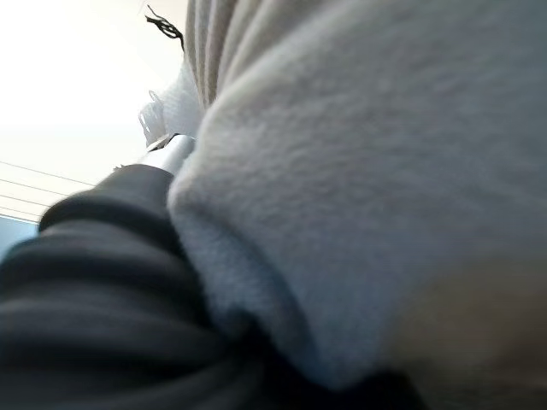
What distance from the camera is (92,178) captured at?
1439 millimetres

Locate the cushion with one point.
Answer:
[385,171]
